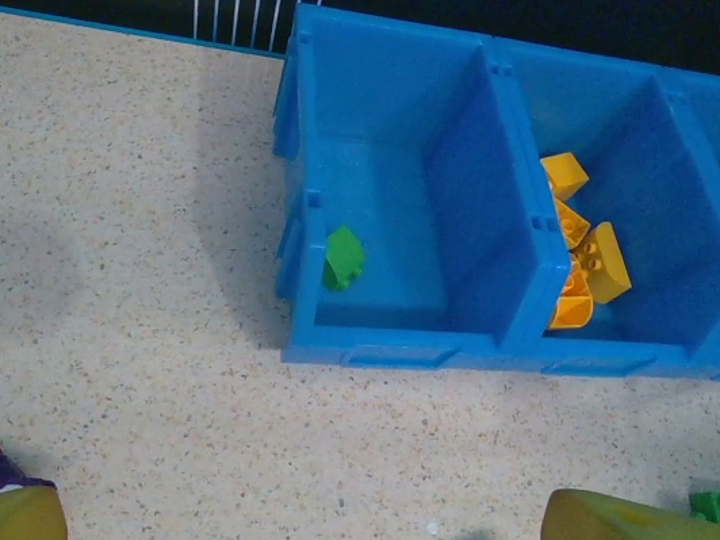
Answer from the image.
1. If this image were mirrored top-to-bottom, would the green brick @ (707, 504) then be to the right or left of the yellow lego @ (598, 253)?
right
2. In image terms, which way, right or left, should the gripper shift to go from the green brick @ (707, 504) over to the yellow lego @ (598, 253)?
left
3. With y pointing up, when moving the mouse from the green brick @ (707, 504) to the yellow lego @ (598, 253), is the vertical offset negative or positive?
positive
